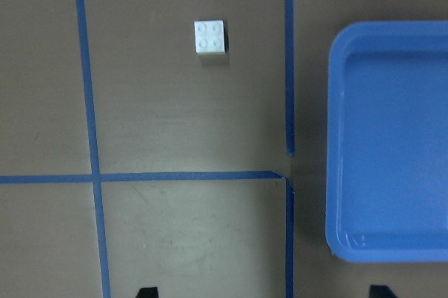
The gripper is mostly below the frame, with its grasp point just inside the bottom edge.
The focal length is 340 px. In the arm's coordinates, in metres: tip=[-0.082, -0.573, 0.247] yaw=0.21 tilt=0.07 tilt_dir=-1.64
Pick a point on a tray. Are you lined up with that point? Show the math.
Tray: pixel (400, 194)
Going straight down, the gripper lands at: (253, 178)
Offset right in the picture ≈ 0.176 m
Offset up in the picture ≈ -0.021 m
Picture right, in the arm's axes = (cos(yaw), sin(yaw)) = (cos(0.21), sin(0.21)) = (0.978, 0.208)
Picture up, in the arm's axes = (-sin(yaw), cos(yaw)) = (-0.208, 0.978)
Move = offset right × picture right + offset up × picture up = 0.176 × (0.978, 0.208) + (-0.021) × (-0.208, 0.978) = (0.176, 0.016) m
Goal = tip + move = (-0.082, -0.573) + (0.176, 0.016) = (0.094, -0.557) m
Distance to move = √(0.176² + 0.016²) = 0.177 m
Lined up (within 0.02 m)? 0.177 ≥ 0.02, so no
